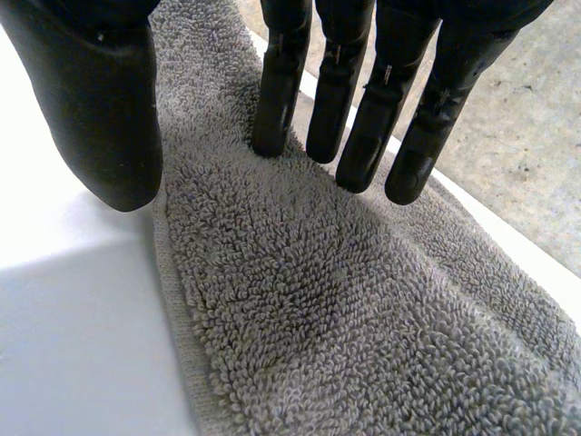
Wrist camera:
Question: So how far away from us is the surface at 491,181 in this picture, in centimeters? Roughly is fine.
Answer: About 55 centimeters.

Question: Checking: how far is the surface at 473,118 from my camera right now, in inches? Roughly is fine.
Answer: About 22 inches.

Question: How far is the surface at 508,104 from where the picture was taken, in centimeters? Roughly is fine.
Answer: About 52 centimeters.

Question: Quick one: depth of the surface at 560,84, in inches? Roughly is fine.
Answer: About 19 inches.

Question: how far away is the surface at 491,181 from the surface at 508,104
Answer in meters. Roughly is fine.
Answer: About 0.12 meters.

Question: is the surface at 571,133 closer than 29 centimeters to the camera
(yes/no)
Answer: No.

